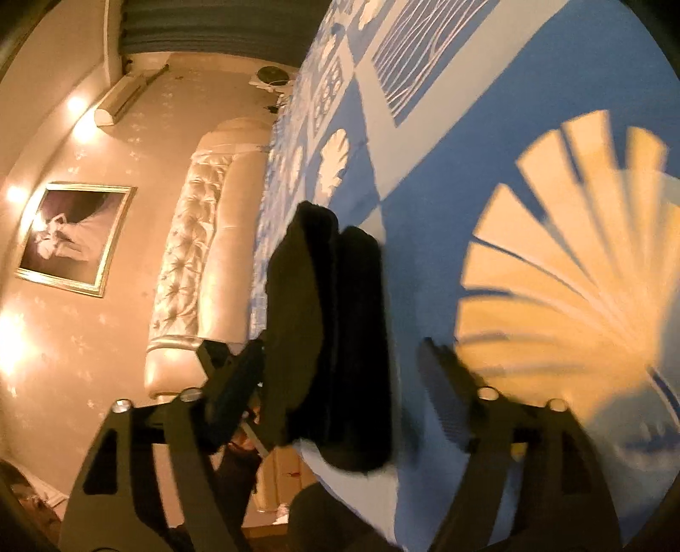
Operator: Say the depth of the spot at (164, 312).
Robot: 1109 millimetres
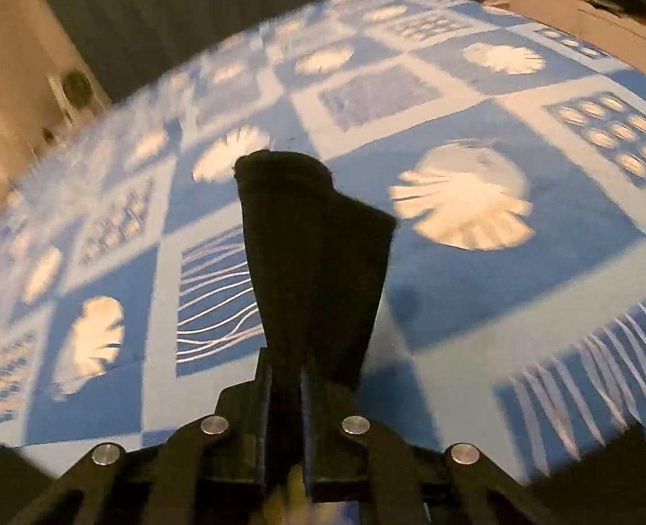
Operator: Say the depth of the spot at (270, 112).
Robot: 544 millimetres
